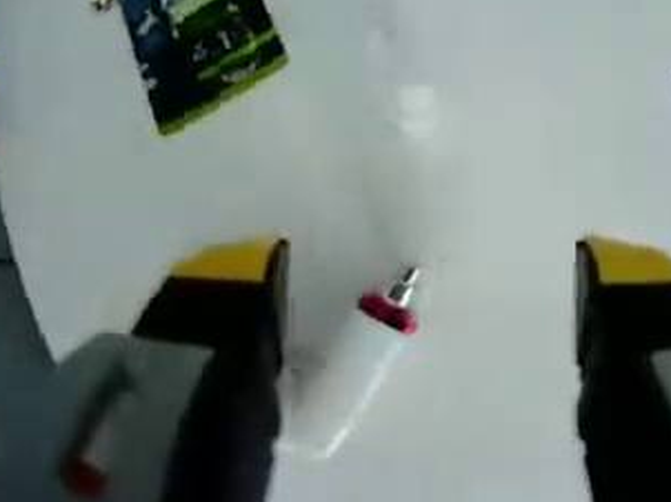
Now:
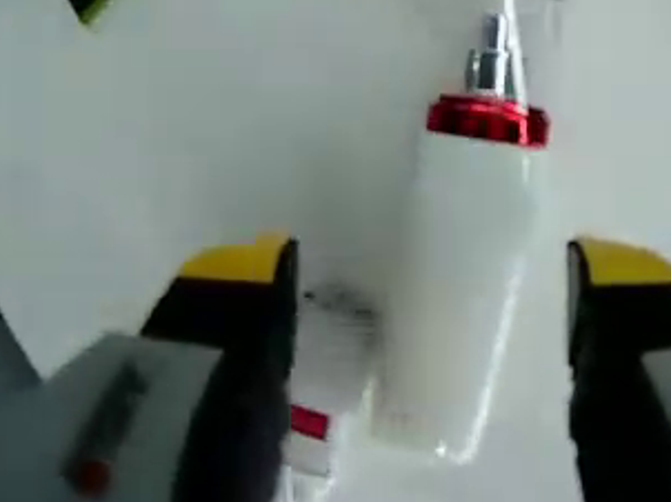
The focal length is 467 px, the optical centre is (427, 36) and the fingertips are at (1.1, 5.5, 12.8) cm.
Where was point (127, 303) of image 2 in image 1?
[121, 306]
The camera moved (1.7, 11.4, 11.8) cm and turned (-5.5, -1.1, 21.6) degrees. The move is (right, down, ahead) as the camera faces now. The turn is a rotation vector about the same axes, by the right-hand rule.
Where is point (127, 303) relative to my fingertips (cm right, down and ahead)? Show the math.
Same point in image 1: (121, 306)
Lens distortion: too large to triangulate
Estimated depth ~ 16.3 cm
Right of the camera ~ -14.5 cm
Down from the camera ~ 13.0 cm
From the fingertips = (right, down, depth) - fingertips = (-14.5, 13.0, 16.3) - (1.1, 5.5, 12.8) = (-15.6, 7.5, 3.5) cm
Between the fingers? no
